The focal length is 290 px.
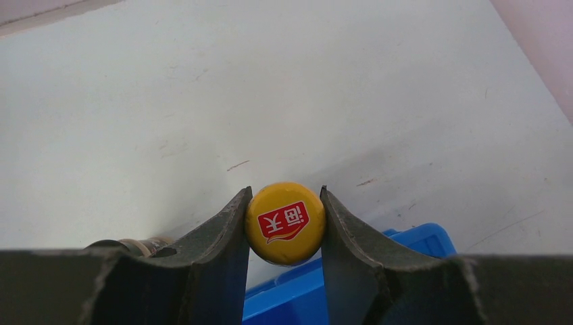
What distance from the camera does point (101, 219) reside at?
293mm

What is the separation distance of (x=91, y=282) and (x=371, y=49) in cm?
37.8

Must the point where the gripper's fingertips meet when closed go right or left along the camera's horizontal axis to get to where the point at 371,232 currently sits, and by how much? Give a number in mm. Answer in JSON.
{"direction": "right", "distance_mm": 27}

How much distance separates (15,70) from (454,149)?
504 mm

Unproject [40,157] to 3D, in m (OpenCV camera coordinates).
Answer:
(-0.261, -0.005, 0.303)

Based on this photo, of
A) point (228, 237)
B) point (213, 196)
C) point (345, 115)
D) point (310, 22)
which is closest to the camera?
point (228, 237)

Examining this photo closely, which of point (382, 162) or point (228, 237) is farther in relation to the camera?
point (382, 162)

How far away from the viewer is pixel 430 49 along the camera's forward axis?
1.182 feet

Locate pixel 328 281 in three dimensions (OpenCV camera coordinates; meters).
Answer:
(0.015, 0.044, 0.107)

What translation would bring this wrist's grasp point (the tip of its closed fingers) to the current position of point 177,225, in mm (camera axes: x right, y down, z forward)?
(-112, 47, 147)

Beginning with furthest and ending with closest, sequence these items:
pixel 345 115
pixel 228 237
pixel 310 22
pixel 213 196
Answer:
pixel 310 22 → pixel 345 115 → pixel 213 196 → pixel 228 237

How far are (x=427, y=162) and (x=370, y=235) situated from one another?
0.902ft

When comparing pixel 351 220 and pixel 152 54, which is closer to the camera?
pixel 351 220

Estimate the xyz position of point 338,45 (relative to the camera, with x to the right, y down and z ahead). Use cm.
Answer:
(6.1, -14.2, 35.4)

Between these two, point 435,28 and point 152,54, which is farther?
point 435,28

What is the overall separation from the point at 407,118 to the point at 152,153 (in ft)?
0.949

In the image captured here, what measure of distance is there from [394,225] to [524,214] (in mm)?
150

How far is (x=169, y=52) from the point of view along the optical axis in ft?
1.112

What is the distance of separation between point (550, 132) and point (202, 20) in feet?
1.441

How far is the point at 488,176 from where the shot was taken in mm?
328

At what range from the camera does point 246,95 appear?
0.333 m

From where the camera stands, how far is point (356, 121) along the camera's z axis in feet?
1.094

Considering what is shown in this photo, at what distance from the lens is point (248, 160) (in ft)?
1.037

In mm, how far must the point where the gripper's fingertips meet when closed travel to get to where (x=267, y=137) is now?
180

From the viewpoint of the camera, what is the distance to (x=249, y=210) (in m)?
0.114

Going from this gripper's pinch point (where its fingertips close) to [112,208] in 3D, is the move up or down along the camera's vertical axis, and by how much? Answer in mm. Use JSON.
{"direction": "down", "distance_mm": 30}

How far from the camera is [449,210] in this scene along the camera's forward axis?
317 mm
